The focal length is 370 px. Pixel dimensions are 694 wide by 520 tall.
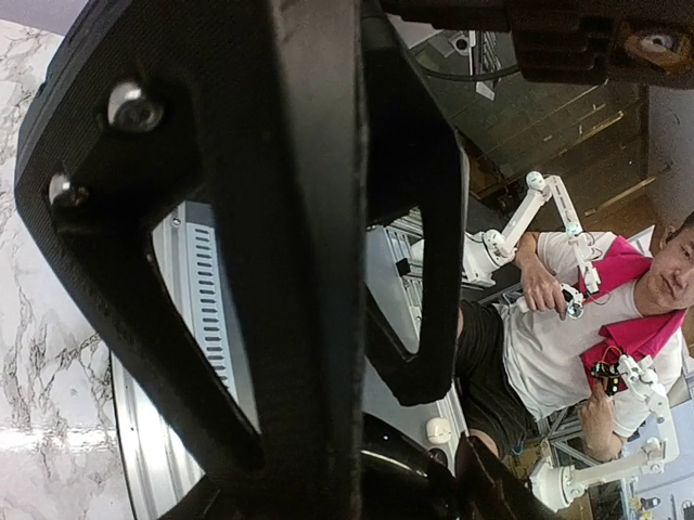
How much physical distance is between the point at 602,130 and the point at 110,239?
434.3cm

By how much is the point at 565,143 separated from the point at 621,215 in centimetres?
100.5

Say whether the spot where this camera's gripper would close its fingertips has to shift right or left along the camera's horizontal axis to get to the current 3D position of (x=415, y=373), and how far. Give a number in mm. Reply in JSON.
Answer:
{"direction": "right", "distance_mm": 18}

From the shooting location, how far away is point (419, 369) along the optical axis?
10.5cm

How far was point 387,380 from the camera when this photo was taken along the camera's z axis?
4.26 inches

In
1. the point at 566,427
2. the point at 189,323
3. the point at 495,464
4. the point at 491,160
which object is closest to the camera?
the point at 495,464

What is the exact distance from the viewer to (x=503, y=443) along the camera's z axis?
0.726 metres

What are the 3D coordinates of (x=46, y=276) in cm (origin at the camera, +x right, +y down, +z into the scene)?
(-27.4, 0.8, 24.7)

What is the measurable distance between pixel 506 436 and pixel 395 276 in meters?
0.489

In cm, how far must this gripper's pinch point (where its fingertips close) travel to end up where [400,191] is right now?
7.9

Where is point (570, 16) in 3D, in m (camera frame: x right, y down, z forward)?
(0.043, -0.050, 0.052)

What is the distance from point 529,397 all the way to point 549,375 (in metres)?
0.088

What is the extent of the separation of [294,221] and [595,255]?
3.157 ft

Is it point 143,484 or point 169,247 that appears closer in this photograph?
point 143,484

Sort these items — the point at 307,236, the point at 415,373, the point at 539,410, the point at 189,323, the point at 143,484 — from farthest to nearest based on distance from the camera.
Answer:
the point at 539,410, the point at 189,323, the point at 143,484, the point at 415,373, the point at 307,236

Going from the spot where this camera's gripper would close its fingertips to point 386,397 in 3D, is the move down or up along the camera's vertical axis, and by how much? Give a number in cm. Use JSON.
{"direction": "down", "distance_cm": 13.7}

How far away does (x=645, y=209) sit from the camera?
305.8 cm

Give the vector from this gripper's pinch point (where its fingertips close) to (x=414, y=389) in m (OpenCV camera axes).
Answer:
(0.017, -0.016, 0.013)

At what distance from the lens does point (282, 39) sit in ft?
0.087

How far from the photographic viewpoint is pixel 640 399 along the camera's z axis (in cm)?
65.0

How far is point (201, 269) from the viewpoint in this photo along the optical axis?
385 mm

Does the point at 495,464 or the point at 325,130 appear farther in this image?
the point at 495,464

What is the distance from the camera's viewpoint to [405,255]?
2.412 feet

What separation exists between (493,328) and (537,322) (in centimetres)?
12.0

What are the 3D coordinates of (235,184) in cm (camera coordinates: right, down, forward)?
(-1.0, -0.7, 3.0)

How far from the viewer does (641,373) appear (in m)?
0.652

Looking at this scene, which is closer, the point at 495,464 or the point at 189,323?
the point at 495,464
